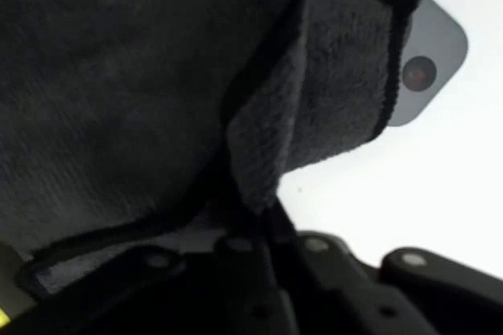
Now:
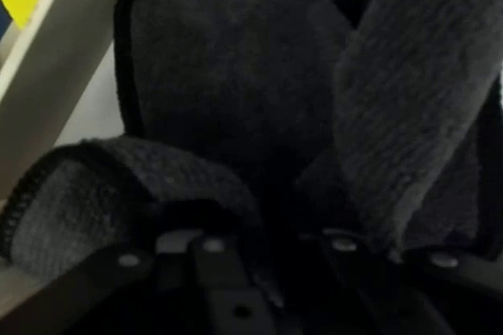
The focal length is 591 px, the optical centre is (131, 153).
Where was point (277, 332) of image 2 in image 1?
on the gripper
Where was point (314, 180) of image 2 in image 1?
moved
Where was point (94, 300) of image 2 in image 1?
on the gripper
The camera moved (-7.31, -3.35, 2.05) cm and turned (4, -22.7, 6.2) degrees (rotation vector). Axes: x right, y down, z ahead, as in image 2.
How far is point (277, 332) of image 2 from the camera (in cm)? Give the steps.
Match in image 1: it moves with the camera, so can't triangulate
Depth ≈ 9.2 cm
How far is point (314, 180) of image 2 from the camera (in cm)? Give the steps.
Match in image 1: it moved, so can't triangulate
Depth ≈ 15.7 cm
